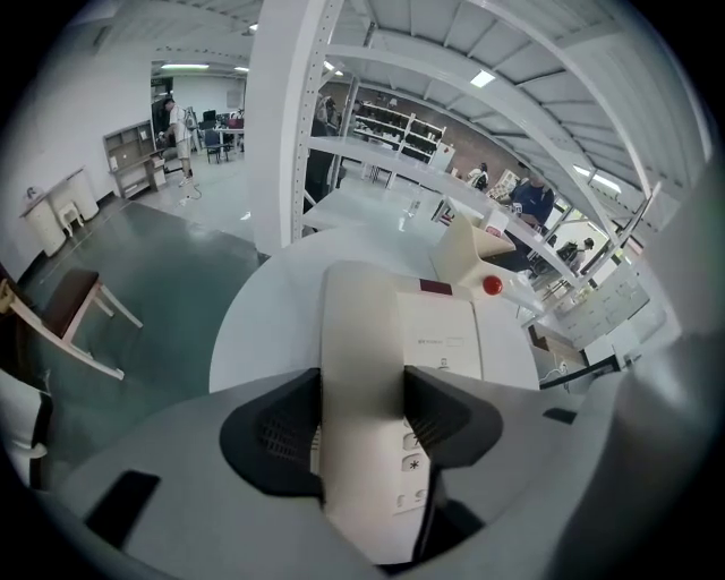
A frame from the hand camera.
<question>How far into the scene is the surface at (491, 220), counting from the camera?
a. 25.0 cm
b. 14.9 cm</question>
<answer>a</answer>
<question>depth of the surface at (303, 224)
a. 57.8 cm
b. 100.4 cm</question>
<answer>b</answer>
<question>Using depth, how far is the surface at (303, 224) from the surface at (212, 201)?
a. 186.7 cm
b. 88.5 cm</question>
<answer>a</answer>
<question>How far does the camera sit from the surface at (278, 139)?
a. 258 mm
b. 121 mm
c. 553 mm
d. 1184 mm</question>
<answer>c</answer>
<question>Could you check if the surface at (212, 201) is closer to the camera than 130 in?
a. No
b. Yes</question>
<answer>b</answer>
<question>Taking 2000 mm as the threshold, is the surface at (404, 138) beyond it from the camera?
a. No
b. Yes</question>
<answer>b</answer>
